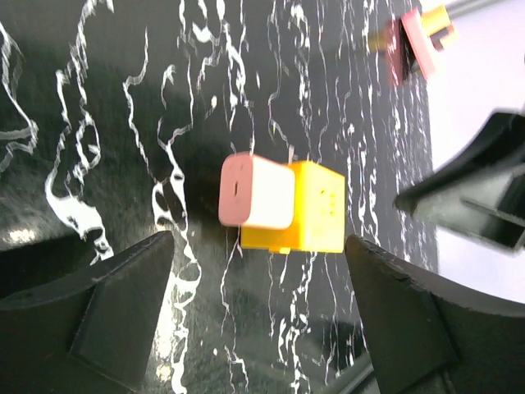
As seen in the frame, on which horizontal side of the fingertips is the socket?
Right

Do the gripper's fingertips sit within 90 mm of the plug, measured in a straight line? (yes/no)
Yes

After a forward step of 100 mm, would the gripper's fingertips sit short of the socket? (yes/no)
No

